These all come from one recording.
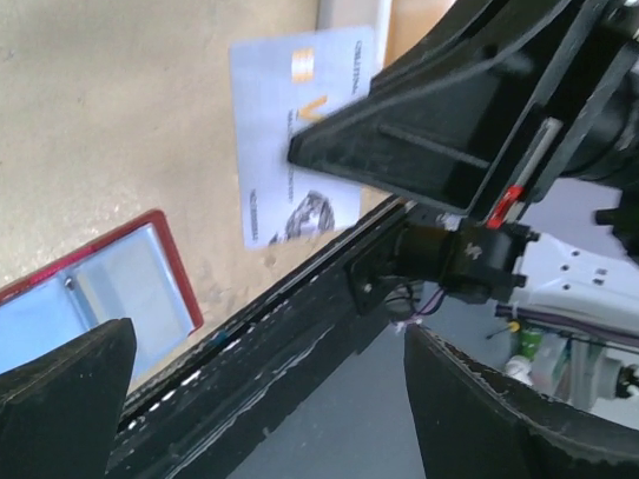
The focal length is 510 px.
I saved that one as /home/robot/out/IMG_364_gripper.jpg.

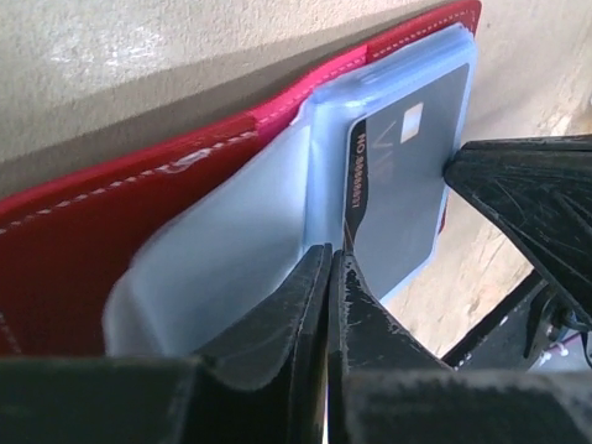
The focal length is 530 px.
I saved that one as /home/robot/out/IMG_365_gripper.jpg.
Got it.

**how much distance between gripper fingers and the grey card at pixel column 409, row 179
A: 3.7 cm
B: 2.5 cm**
A

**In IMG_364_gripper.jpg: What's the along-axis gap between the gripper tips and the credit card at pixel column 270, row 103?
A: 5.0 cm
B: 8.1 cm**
B

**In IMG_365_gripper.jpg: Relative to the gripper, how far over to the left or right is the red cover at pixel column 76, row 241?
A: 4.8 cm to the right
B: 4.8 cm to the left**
B

